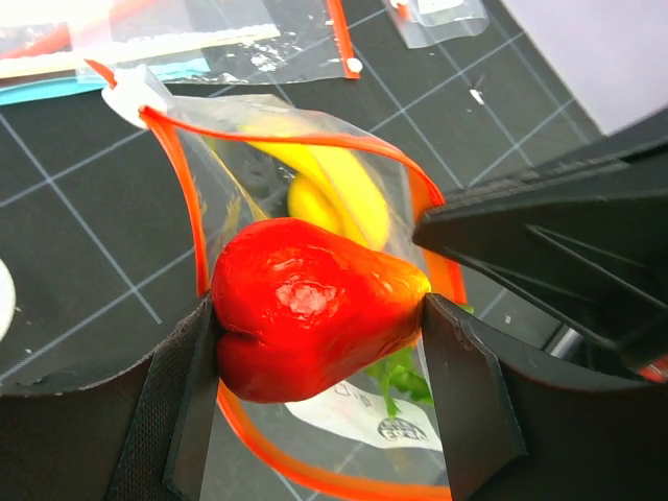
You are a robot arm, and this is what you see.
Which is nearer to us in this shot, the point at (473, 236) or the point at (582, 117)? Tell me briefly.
It looks like the point at (473, 236) is nearer.
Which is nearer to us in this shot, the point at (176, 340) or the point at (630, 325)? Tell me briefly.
It looks like the point at (176, 340) is nearer.
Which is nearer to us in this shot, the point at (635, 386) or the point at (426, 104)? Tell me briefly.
It looks like the point at (635, 386) is nearer.
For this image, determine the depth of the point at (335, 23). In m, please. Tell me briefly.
Approximately 0.429 metres.
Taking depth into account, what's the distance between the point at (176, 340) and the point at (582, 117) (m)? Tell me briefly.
It's about 0.600 metres.
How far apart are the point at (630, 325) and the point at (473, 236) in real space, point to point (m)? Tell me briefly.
I get 0.059 metres.
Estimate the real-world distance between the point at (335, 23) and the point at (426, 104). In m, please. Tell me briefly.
I get 0.129 metres.
